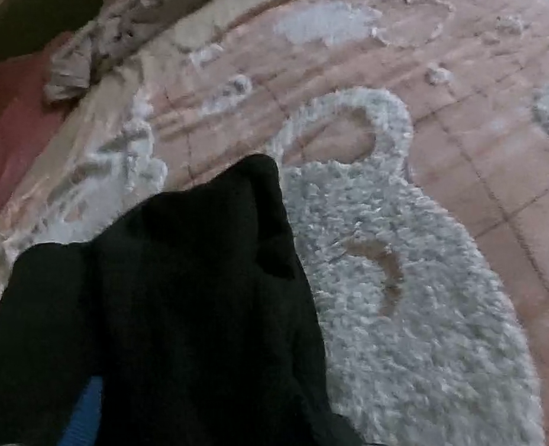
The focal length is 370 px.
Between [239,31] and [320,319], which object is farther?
[239,31]

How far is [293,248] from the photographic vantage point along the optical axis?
16.0cm

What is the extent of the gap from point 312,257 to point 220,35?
427mm

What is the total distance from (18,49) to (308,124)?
1896 mm

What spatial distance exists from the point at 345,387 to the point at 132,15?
0.922 meters

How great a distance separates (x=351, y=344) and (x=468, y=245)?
0.200 ft

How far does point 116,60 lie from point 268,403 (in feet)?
2.842

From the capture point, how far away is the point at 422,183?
158 millimetres

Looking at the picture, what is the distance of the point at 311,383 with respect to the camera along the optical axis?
0.117 m

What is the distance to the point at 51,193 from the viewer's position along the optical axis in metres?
0.428

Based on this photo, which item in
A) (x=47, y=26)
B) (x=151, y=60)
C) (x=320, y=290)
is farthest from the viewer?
(x=47, y=26)

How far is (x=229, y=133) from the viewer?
10.68 inches

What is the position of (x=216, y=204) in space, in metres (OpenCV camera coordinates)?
(-0.026, -0.008, 0.160)

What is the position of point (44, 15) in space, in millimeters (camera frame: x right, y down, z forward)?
(-1018, -1100, 1318)

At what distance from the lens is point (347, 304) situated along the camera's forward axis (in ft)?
0.468

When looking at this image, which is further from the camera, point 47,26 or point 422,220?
point 47,26

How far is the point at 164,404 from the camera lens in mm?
109

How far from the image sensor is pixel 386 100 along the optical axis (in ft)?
0.670

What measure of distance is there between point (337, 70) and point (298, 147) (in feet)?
0.272

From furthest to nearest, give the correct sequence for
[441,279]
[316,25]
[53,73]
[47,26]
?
[47,26] → [53,73] → [316,25] → [441,279]

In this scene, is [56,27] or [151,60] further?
[56,27]

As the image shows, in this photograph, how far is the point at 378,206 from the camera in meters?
0.163

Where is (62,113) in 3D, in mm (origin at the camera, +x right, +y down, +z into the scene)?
(-512, -302, 782)
